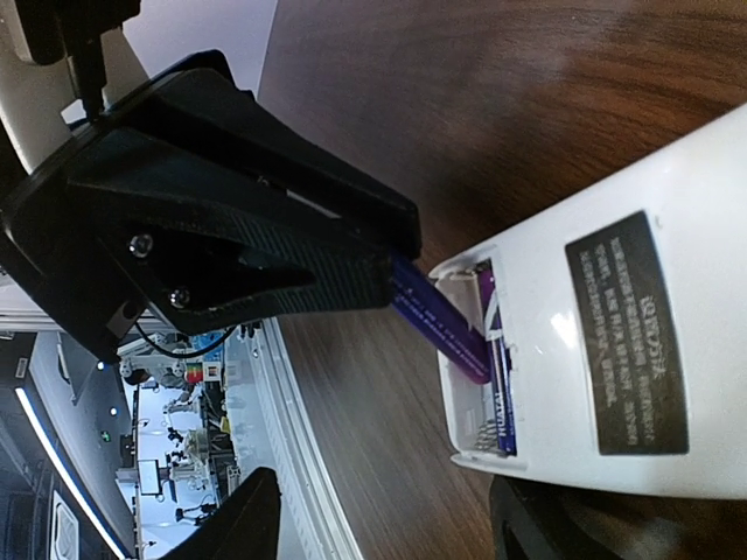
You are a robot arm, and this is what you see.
**In order to align with the dark label located at (615, 268), should the arm translate left or right?**
right

**For the gripper to line up with the dark label located at (615, 268), what vertical move in the end effector's frame is needed, in centimetres?**
up by 6.6

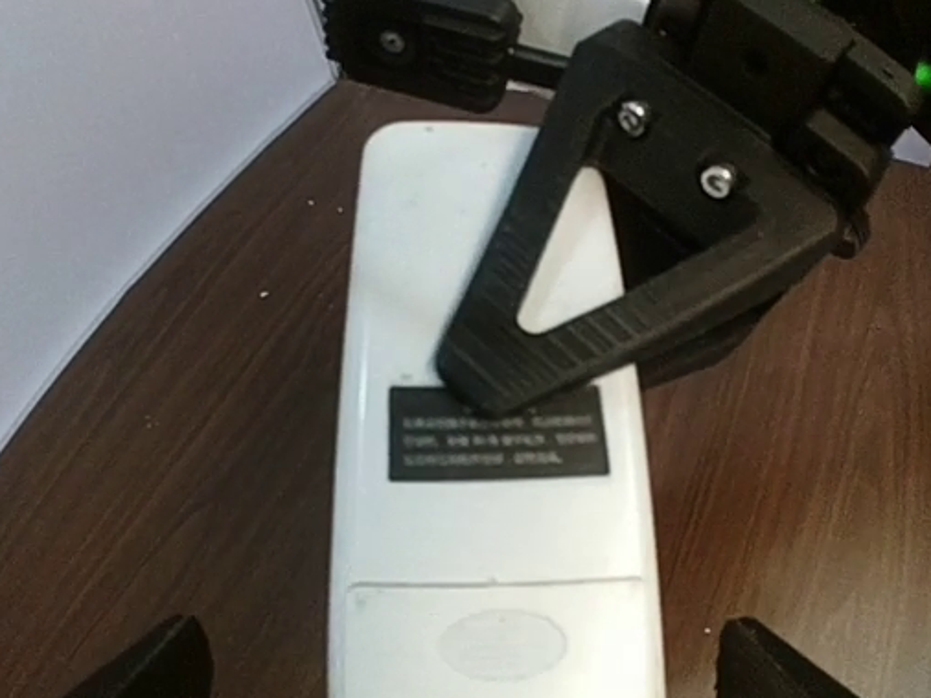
**For the gripper to line up with the dark label located at (442, 441), what vertical move in the end effector's frame is needed, in centimetres?**
up by 3.0

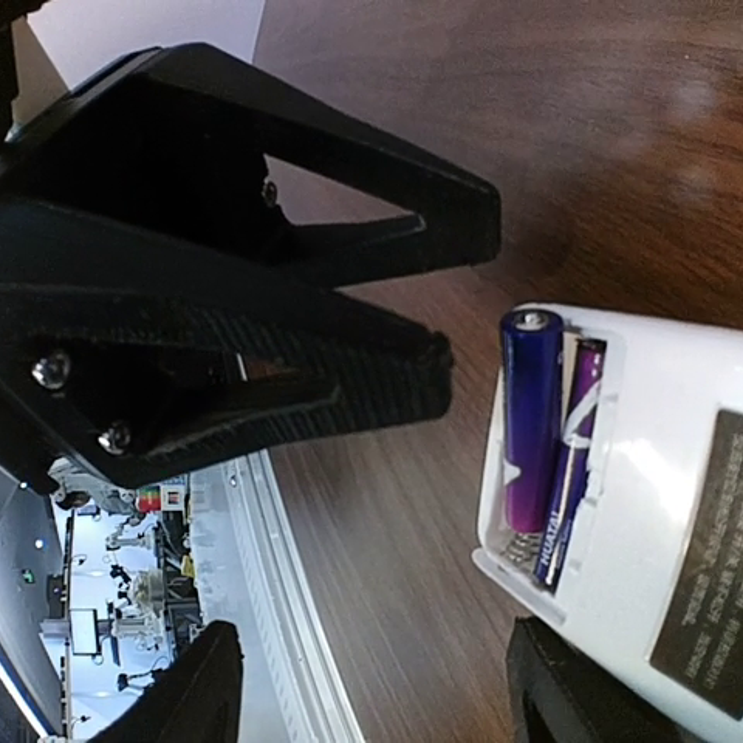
**For the gripper to line up with the battery located at (530, 332), what vertical move in the end effector's frame is needed, in centimetres?**
up by 6.1

